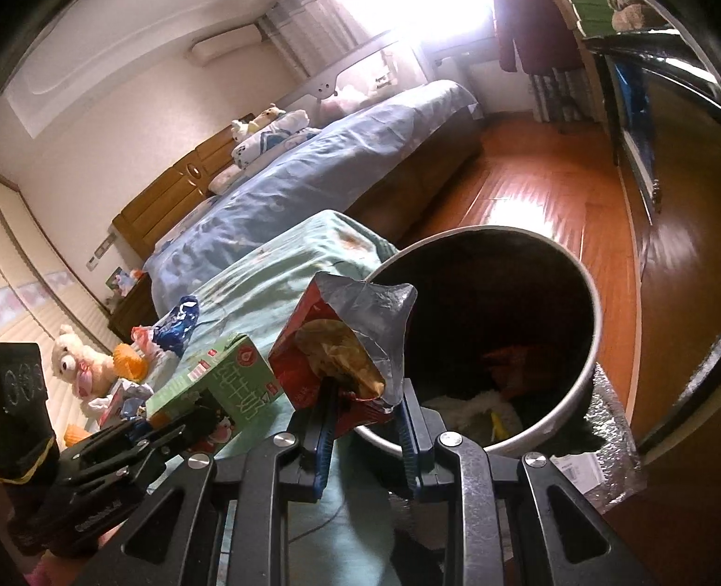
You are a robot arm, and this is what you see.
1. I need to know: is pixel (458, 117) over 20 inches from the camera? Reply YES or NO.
YES
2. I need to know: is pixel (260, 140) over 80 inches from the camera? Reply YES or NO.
NO
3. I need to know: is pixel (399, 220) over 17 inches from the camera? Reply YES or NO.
YES
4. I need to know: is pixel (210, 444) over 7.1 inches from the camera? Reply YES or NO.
NO
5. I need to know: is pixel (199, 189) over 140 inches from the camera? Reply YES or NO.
NO
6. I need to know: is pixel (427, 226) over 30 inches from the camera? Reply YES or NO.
YES
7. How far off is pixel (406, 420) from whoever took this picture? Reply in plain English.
Pixel (406, 420) sits about 3.4 inches away.
